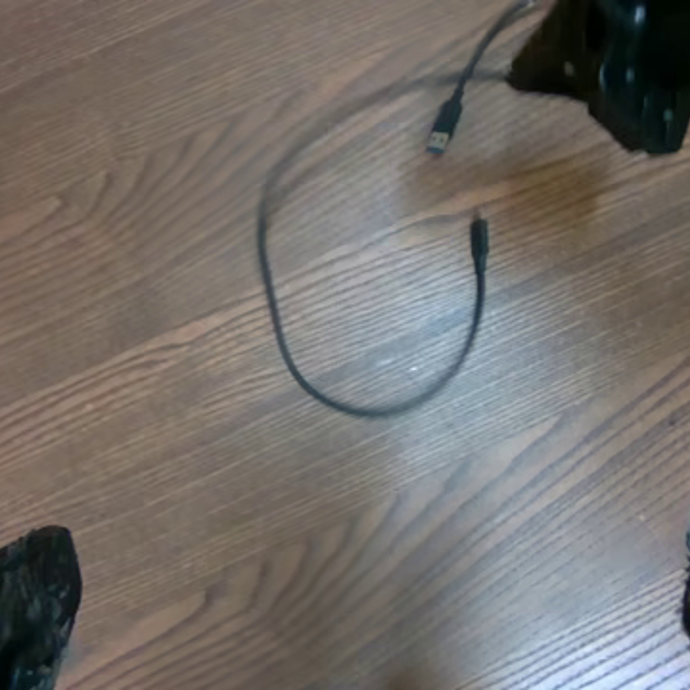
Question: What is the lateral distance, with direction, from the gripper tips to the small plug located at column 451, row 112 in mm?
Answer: right: 42

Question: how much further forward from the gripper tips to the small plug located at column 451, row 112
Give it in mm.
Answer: 397

